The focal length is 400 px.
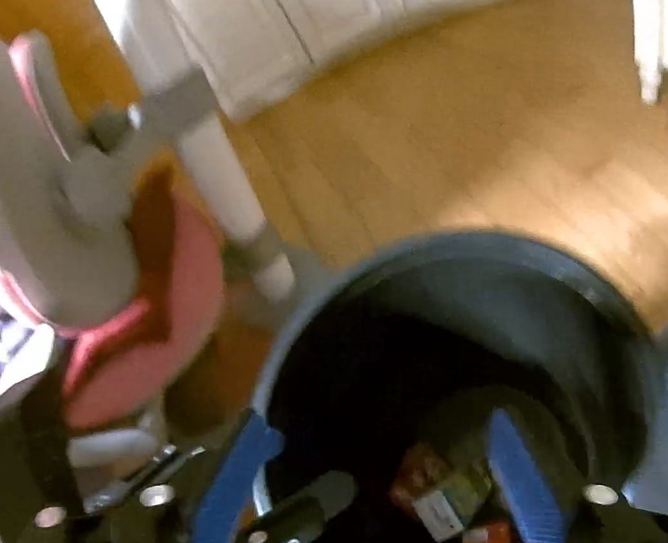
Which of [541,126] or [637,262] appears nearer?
[637,262]

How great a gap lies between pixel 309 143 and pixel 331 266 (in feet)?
1.859

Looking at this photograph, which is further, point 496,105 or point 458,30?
point 458,30

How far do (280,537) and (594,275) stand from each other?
0.234 metres

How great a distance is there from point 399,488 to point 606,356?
24.5cm

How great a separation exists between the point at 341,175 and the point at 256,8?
91.8 centimetres

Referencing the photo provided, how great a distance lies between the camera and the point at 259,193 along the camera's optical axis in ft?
4.130

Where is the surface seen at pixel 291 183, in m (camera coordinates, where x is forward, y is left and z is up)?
(1.213, 0.135, 0.275)

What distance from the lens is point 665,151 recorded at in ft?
2.352

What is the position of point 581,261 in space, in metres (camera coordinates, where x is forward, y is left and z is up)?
(0.227, -0.162, 0.011)

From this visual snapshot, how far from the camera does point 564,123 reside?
89.9cm

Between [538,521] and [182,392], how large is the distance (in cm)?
79.8

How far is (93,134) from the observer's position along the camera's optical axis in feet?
1.674

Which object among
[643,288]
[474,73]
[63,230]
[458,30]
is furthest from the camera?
[458,30]

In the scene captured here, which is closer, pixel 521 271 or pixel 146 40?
pixel 521 271

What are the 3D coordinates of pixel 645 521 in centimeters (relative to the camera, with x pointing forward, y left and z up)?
(5.1, -6.5, -5.1)

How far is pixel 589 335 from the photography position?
244mm

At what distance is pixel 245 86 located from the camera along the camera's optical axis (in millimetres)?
1588

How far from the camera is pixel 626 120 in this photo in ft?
2.694

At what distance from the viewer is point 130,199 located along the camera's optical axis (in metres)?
0.439

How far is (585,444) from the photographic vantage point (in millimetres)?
302

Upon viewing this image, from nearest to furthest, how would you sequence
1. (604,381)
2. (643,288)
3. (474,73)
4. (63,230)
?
(604,381) < (63,230) < (643,288) < (474,73)

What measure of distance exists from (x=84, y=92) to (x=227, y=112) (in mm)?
1383
